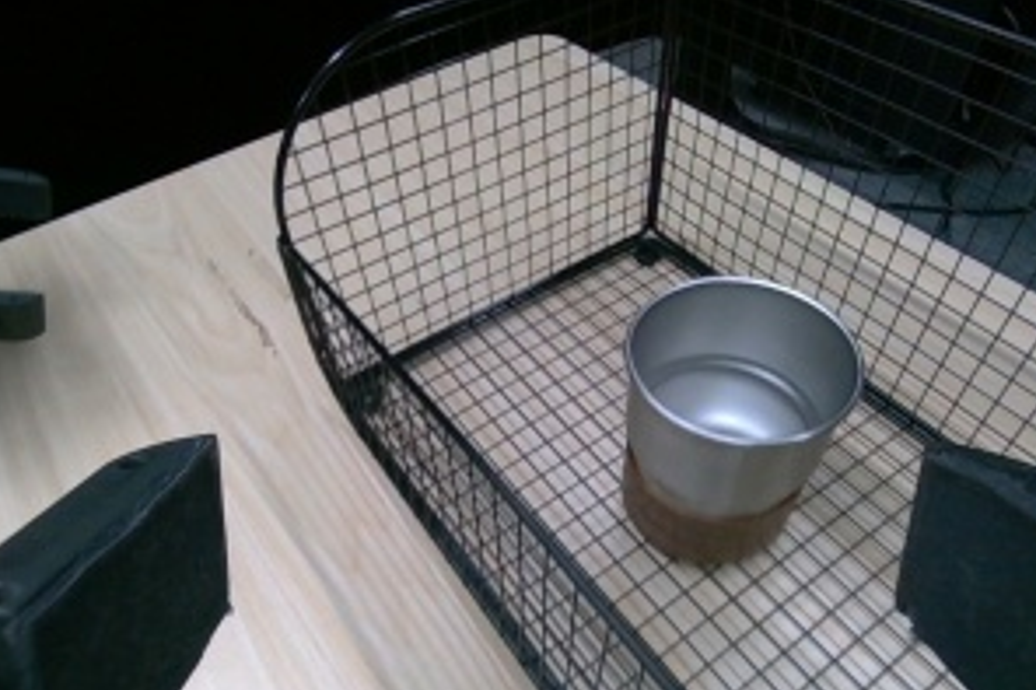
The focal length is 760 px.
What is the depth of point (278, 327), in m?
0.418
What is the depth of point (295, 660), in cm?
29.3
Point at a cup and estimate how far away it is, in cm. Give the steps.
Position in the image: (740, 355)
Endpoints: (743, 278), (743, 555)
Span in the image = 555 - 278 = 277 px
True span: about 10.5 cm
Distance from the camera = focal length * true span / span in the image = 760 * 10.5 / 277 = 28.8 cm
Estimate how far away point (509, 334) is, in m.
0.397
